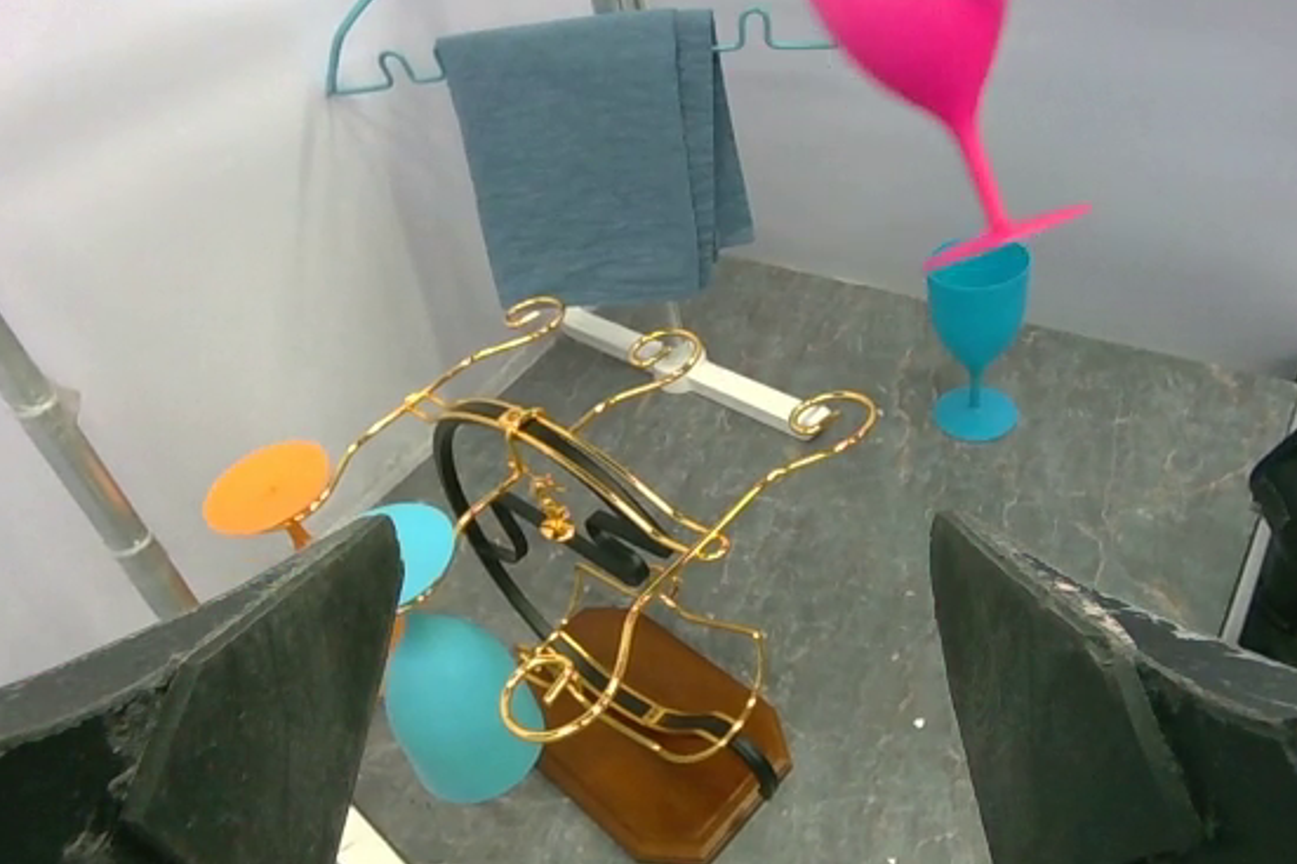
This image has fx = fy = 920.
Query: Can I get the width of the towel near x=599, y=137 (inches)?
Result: From the image, the width of the towel near x=599, y=137 is estimated at 8.5 inches.
